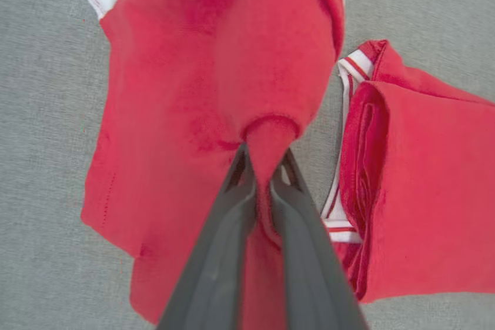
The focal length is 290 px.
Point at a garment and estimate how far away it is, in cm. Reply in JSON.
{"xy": [433, 213], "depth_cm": 20.2}
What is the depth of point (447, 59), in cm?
25.0
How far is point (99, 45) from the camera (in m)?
0.195
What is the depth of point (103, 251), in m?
0.195
